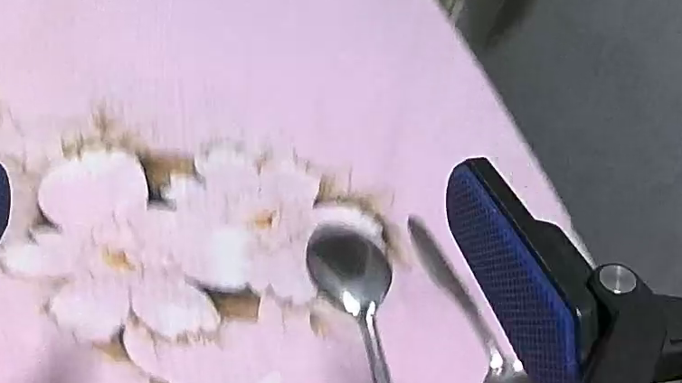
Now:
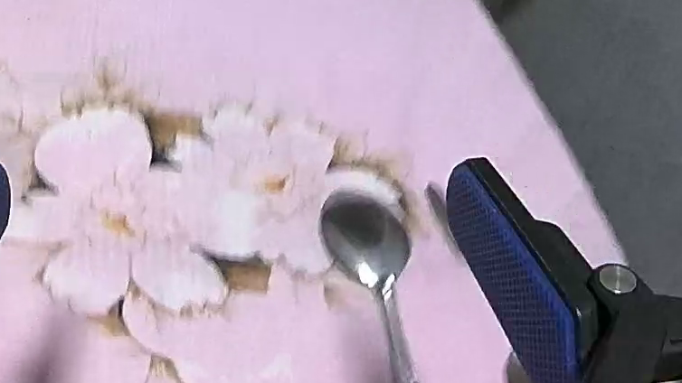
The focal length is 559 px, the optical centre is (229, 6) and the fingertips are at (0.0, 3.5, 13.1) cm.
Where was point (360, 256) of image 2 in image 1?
[344, 286]
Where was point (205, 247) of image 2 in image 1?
[199, 280]
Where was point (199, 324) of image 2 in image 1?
[194, 350]
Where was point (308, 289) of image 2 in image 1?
[296, 317]
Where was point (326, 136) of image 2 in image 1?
[312, 174]
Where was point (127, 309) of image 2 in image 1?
[128, 337]
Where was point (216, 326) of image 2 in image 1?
[211, 352]
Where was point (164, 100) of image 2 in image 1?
[159, 142]
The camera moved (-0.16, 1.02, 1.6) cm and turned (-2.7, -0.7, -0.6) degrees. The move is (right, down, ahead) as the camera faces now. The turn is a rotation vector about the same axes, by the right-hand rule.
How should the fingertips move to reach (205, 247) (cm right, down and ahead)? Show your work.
Match in image 1: (199, 280)
Lens distortion: too large to triangulate
Estimated depth ≈ 20.6 cm
Right of the camera ≈ -1.0 cm
Down from the camera ≈ 9.5 cm
From the fingertips = (right, down, depth) - fingertips = (-1.0, 9.5, 20.6) - (0.0, 3.5, 13.1) = (-1.0, 6.0, 7.5) cm
Between the fingers? no
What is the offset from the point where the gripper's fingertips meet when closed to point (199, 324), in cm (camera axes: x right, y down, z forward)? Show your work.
Match in image 1: (194, 350)
Lens distortion: too large to triangulate
Estimated depth ≈ 17.8 cm
Right of the camera ≈ -1.1 cm
Down from the camera ≈ 11.5 cm
From the fingertips = (right, down, depth) - fingertips = (-1.1, 11.5, 17.8) - (0.0, 3.5, 13.1) = (-1.1, 8.0, 4.7) cm
Between the fingers? no
